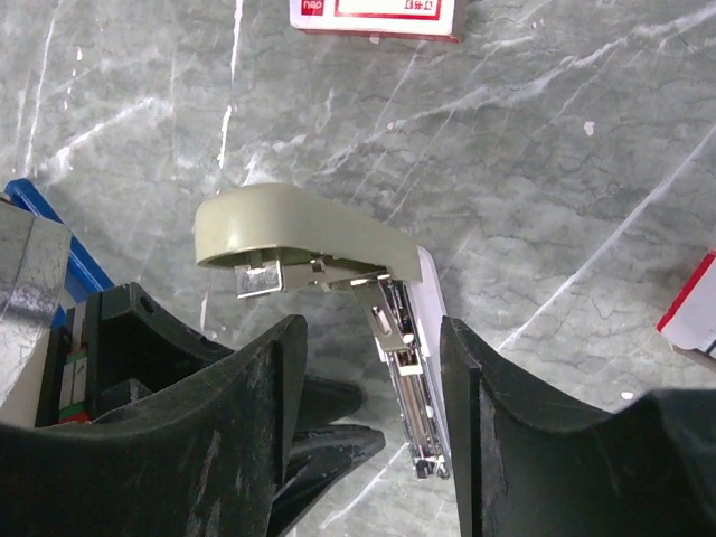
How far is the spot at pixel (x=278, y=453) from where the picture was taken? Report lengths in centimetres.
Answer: About 11.5 centimetres.
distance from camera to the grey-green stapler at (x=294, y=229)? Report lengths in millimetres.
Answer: About 113 millimetres.
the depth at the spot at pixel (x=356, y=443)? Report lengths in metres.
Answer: About 0.211 metres.
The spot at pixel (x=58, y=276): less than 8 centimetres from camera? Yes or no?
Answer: No.
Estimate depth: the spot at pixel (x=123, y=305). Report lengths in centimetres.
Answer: About 18.0 centimetres.
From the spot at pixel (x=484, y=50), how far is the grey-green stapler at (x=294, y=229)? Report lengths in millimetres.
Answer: About 121 millimetres.
